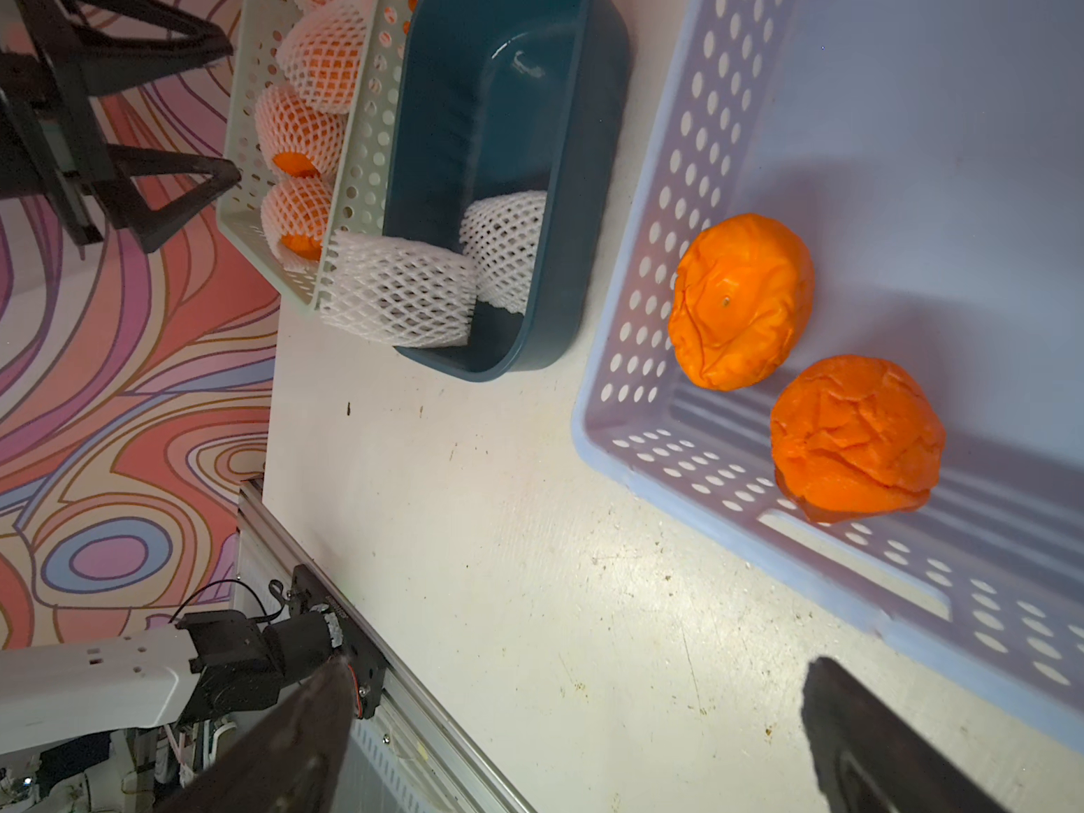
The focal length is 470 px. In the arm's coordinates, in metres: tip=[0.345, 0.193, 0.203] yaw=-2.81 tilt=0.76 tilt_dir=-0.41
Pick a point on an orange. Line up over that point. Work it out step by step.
Orange: pixel (747, 269)
Where the gripper would land: (745, 564)
Offset right in the picture ≈ -0.007 m
Offset up in the picture ≈ 0.117 m
Picture right, in the arm's axes = (cos(yaw), sin(yaw)) = (cos(-2.81), sin(-2.81)) = (-0.946, -0.326)
Picture up, in the arm's axes = (-sin(yaw), cos(yaw)) = (0.326, -0.946)
Move = offset right × picture right + offset up × picture up = -0.007 × (-0.946, -0.326) + 0.117 × (0.326, -0.946) = (0.045, -0.108) m
Goal = tip + move = (0.345, 0.193) + (0.045, -0.108) = (0.390, 0.085) m
Length of the move = √(0.045² + (-0.108)²) = 0.117 m
Already lined up (within 0.02 m)? 0.117 ≥ 0.02, so no
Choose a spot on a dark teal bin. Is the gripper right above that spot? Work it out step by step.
Dark teal bin: pixel (514, 85)
Where the gripper would land: (745, 564)
Offset right in the picture ≈ -0.195 m
Offset up in the picture ≈ 0.293 m
Picture right, in the arm's axes = (cos(yaw), sin(yaw)) = (cos(-2.81), sin(-2.81)) = (-0.946, -0.326)
Picture up, in the arm's axes = (-sin(yaw), cos(yaw)) = (0.326, -0.946)
Move = offset right × picture right + offset up × picture up = -0.195 × (-0.946, -0.326) + 0.293 × (0.326, -0.946) = (0.280, -0.214) m
Goal = tip + move = (0.345, 0.193) + (0.280, -0.214) = (0.625, -0.021) m
Length of the move = √(0.280² + (-0.214)²) = 0.352 m
Lined up (within 0.02 m)? 0.352 ≥ 0.02, so no
